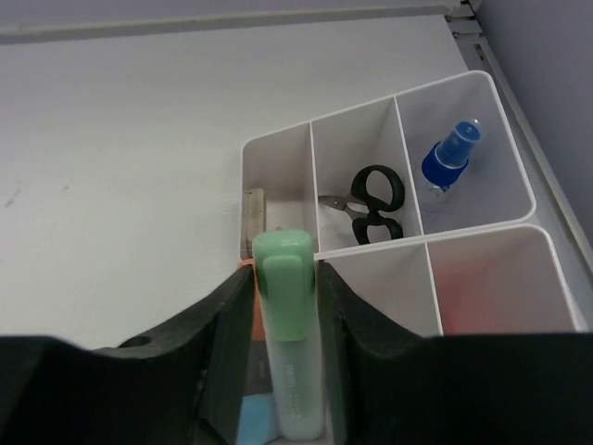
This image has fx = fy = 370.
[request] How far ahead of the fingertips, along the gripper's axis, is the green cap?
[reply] 0.3in.
